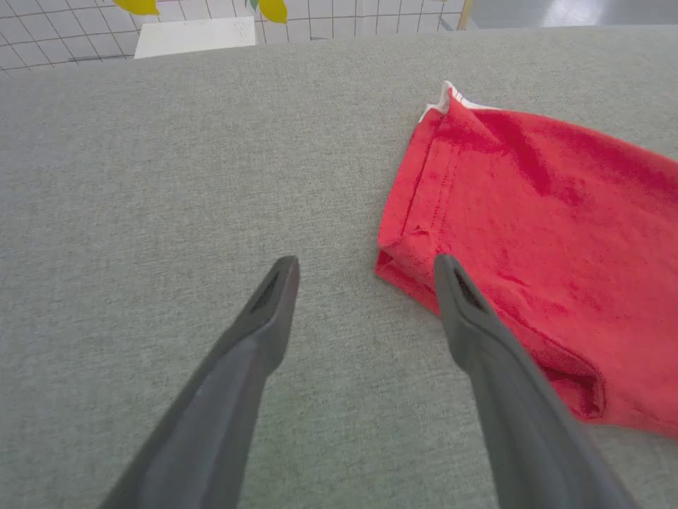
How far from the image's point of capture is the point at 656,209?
17.6 centimetres

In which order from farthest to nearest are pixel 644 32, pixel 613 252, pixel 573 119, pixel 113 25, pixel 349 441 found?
pixel 113 25 → pixel 644 32 → pixel 573 119 → pixel 613 252 → pixel 349 441

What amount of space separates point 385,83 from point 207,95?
0.125 metres

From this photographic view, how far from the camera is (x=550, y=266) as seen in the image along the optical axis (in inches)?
6.43

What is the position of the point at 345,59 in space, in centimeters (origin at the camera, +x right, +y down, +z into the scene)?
(0.5, -15.4, 26.5)

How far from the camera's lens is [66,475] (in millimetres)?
131

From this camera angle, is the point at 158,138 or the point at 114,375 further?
the point at 158,138

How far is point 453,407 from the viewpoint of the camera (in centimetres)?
14.2

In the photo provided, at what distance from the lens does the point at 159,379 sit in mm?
146

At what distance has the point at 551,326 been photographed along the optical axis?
0.140 m

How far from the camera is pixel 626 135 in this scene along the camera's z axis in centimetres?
21.9

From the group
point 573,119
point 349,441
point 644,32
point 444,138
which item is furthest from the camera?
point 644,32

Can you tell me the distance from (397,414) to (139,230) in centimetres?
15.3

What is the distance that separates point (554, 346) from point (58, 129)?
0.302m

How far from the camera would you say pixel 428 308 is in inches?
6.24

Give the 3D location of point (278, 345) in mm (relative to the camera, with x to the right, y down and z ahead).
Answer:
(-15, 22, 86)

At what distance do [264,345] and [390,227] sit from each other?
10.4 cm

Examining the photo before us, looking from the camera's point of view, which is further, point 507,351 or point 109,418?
point 109,418

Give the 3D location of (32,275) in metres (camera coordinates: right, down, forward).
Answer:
(-0.148, 0.010, 0.169)

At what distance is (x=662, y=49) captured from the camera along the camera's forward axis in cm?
28.9

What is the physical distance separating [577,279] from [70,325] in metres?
0.236

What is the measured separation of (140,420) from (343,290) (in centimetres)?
9.7

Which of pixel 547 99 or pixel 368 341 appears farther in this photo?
pixel 547 99
